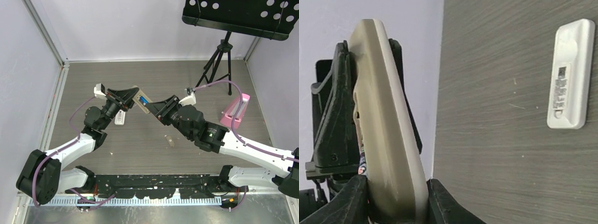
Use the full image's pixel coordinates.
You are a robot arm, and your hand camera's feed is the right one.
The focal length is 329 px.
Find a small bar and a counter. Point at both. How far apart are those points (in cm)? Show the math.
Small bar: at (571, 72), depth ≈ 39.2 cm
Counter: at (566, 193), depth ≈ 40.5 cm
Gap in the image plane ≈ 14.7 cm
Depth gap = 40.5 − 39.2 = 1.3 cm
Total distance = √(gap in the image plane² + depth gap²) = √(14.7² + 1.3²) = 14.8 cm
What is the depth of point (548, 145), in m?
0.438
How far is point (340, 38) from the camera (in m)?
0.737
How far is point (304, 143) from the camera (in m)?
0.703
